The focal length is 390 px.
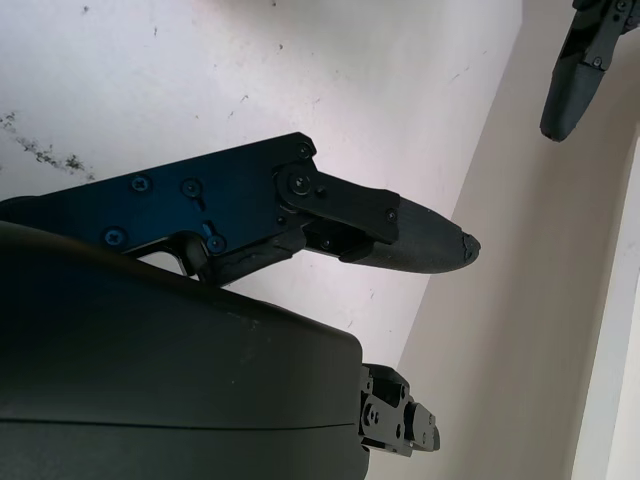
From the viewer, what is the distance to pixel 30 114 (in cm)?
15.5

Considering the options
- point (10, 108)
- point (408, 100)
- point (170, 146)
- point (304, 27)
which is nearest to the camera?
point (10, 108)

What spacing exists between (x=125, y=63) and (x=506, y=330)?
69.3cm

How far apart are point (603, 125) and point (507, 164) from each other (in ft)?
0.721

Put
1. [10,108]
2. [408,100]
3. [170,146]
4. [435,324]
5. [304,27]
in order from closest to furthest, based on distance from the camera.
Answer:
[10,108] < [170,146] < [304,27] < [408,100] < [435,324]

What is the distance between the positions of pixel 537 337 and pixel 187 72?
68.7cm

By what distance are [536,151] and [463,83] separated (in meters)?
0.285

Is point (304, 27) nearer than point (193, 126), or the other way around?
point (193, 126)

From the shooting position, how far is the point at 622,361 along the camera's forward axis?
1.668ft

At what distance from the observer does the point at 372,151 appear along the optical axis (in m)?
0.416

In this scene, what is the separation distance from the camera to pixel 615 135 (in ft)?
2.600

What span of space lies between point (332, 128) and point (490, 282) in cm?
51.2

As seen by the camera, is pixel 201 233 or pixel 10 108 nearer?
pixel 201 233

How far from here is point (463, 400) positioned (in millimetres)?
659

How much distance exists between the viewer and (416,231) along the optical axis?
110 mm

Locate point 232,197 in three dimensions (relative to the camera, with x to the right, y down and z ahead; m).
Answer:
(-0.020, -0.009, 0.082)

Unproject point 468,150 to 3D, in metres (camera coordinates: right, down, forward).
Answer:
(0.270, -0.174, 0.755)

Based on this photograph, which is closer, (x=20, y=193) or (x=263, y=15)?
(x=20, y=193)

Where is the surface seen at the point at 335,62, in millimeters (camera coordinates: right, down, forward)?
(6, -147, 323)

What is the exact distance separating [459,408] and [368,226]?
660 mm

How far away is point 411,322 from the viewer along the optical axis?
671 mm

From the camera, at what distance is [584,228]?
28.76 inches

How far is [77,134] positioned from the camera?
170mm
